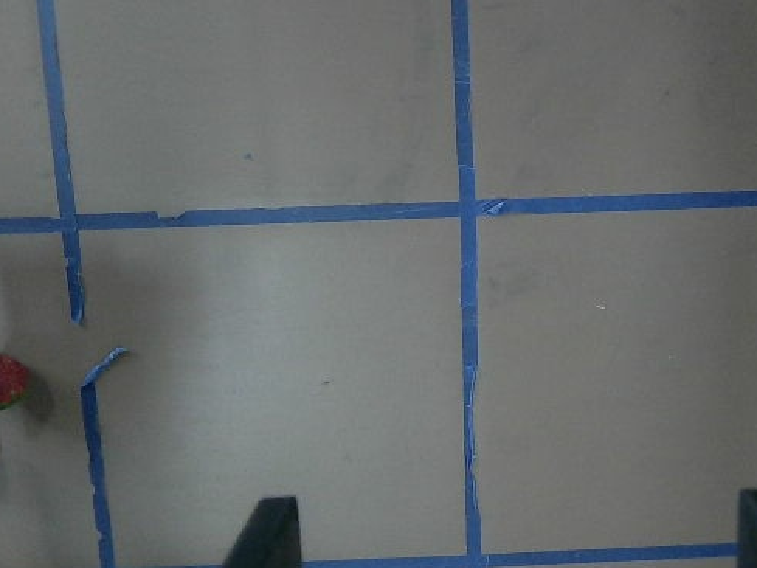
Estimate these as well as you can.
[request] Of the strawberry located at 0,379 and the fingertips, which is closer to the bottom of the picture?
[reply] The fingertips.
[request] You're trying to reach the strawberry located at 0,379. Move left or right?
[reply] left
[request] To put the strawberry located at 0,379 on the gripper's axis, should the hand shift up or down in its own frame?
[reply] Down.
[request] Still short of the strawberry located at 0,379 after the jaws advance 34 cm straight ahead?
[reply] No.
